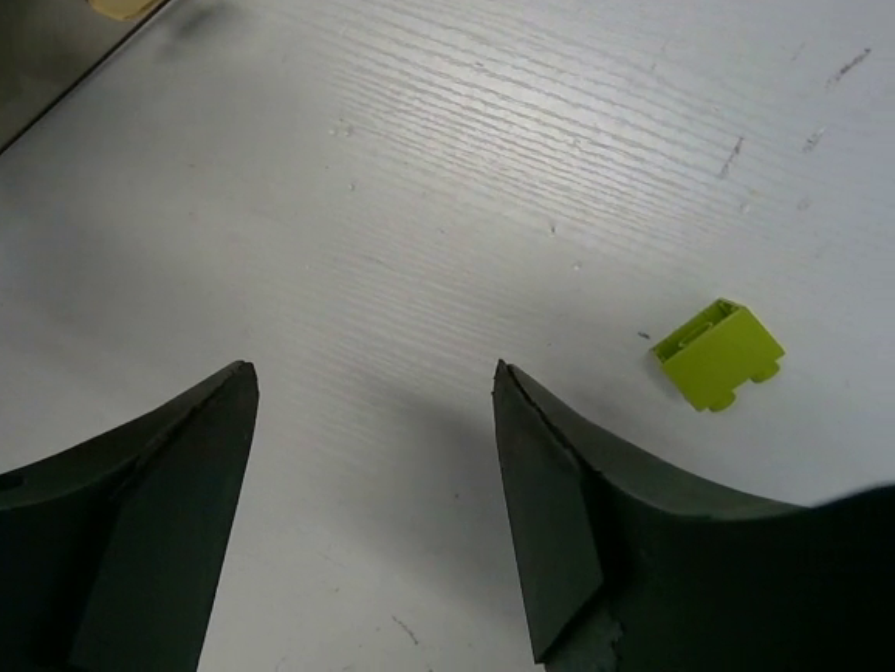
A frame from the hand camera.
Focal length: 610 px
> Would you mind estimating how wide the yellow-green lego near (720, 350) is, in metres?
The estimated width of the yellow-green lego near (720, 350) is 0.031 m.
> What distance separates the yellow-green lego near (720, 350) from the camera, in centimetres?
In camera coordinates, the yellow-green lego near (720, 350) has a depth of 18.8 cm.
